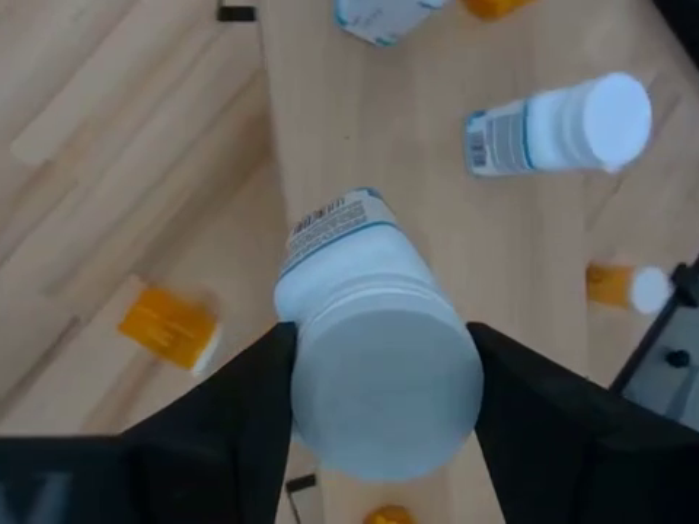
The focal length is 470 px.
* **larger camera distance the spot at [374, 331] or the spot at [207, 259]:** spot at [207, 259]
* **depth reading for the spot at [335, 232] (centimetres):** 11.7
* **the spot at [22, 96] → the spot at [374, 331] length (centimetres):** 35.5
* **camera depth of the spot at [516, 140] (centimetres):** 23.0
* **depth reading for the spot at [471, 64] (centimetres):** 27.3
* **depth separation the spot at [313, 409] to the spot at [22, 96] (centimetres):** 23.2
